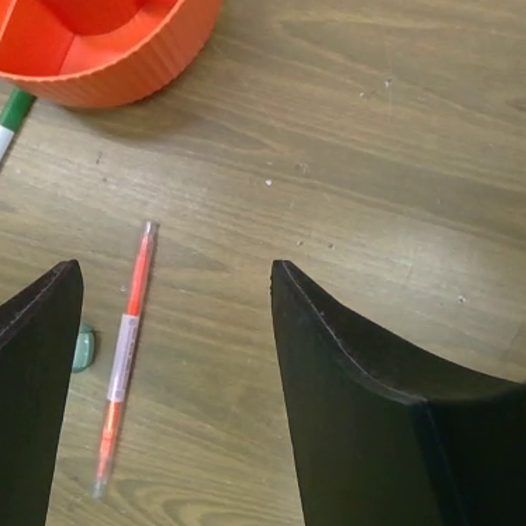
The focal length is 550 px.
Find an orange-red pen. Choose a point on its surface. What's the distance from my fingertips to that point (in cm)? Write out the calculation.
Where the fingertips would meet: at (173, 274), depth ≈ 14.9 cm
Orange-red pen: at (125, 345), depth ≈ 31.0 cm
Ahead = object depth - fingertip depth = 31.0 - 14.9 = 16.1 cm
Right of the fingertips ≈ -3.4 cm
Down from the fingertips ≈ 6.1 cm
Distance = sqrt(ahead^2 + right^2 + down^2) = sqrt(16.1^2 + (-3.4)^2 + 6.1^2) = 17.5 cm
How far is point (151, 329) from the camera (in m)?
0.316
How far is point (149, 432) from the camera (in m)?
0.310
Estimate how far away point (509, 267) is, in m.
0.294
